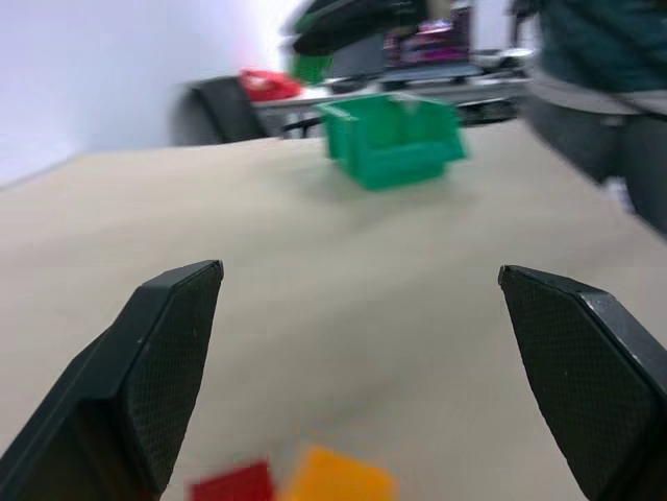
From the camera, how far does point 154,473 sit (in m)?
0.064

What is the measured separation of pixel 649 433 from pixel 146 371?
0.241ft

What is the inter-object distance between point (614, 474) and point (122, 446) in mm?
74

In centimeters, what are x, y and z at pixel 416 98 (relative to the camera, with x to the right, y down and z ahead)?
(12.7, -23.5, 62.8)

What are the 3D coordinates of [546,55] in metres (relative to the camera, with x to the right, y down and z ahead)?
(0.447, -0.411, 0.852)

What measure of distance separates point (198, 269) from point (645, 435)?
0.270ft

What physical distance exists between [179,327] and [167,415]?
1.5cm

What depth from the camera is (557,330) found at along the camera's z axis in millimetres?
78

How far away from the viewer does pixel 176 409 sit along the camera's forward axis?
7.2cm

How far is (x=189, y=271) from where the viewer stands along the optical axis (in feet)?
0.282

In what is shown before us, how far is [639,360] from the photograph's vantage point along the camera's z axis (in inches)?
2.37

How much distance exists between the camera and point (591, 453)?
0.222 feet

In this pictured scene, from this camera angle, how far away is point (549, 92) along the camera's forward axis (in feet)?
2.813

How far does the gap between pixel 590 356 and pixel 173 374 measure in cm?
7.1

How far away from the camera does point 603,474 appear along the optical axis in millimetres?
65

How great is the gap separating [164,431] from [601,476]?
7.2cm

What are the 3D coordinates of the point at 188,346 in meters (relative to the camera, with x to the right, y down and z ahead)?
(-0.028, 0.018, 0.078)

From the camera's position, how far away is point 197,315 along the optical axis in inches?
3.33
